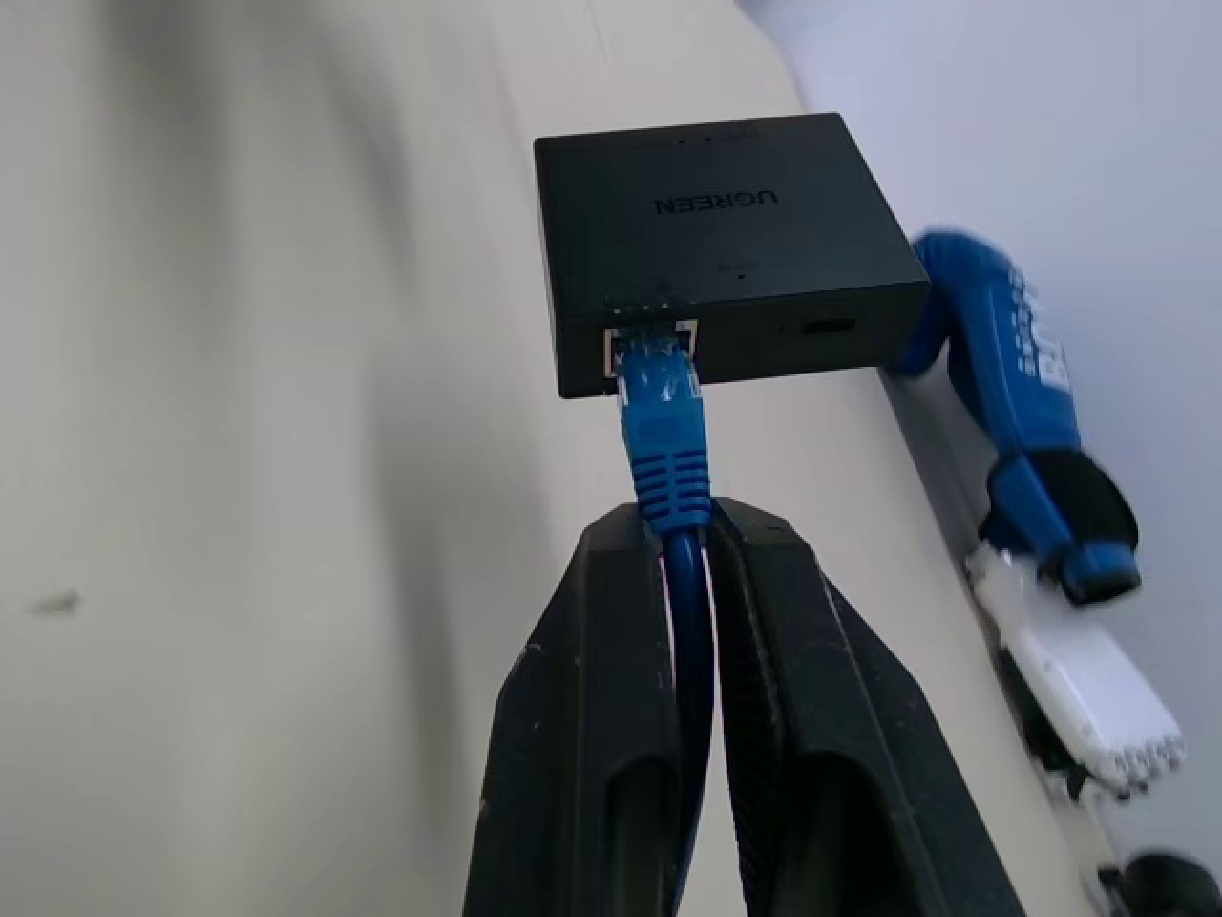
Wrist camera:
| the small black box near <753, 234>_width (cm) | 5.2 |
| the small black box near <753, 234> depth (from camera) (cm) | 10.9 |
